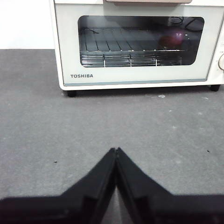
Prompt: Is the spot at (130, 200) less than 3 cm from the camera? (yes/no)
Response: No.

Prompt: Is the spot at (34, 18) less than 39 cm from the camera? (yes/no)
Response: No.

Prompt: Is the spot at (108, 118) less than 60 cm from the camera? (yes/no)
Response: Yes.

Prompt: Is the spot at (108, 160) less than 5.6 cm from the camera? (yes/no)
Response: No.

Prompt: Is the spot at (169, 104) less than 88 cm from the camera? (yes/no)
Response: Yes.

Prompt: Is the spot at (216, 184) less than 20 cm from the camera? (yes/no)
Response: No.

